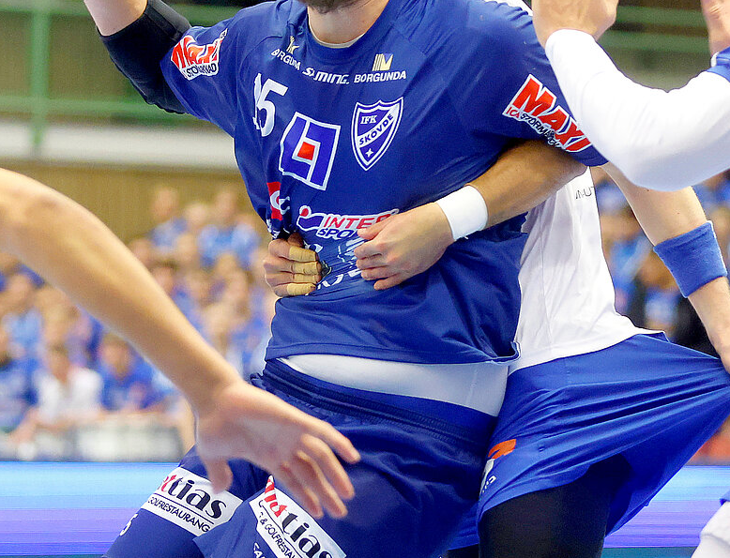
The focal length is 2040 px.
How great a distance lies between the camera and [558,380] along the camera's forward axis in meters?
4.43

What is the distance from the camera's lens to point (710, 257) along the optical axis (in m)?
4.60

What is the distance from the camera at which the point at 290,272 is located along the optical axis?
15.0 feet

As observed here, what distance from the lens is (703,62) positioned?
66.7 feet

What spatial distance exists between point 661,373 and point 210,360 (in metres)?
1.60

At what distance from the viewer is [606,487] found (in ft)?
14.3

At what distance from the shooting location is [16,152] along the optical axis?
18328 mm

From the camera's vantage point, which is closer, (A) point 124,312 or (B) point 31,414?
(A) point 124,312

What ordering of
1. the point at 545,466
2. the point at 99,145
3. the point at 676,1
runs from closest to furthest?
1. the point at 545,466
2. the point at 99,145
3. the point at 676,1

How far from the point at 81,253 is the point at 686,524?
30.1ft

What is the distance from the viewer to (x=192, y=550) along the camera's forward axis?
4426 millimetres

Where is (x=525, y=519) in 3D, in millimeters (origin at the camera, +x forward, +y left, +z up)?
(4205, -333, -496)

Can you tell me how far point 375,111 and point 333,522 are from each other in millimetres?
927

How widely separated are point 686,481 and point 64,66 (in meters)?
8.56

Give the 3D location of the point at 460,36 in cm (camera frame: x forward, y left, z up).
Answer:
(450, -21, 53)

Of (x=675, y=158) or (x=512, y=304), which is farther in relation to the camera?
(x=512, y=304)

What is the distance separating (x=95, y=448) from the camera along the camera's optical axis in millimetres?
14209

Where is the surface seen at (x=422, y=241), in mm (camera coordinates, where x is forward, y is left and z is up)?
(4312, -121, 78)

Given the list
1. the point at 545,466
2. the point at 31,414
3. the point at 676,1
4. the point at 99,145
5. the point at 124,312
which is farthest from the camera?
the point at 676,1

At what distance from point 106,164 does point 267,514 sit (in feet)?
48.6

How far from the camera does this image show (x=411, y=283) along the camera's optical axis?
4435 mm

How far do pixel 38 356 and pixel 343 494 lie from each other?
12256mm

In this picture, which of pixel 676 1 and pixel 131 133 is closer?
pixel 131 133
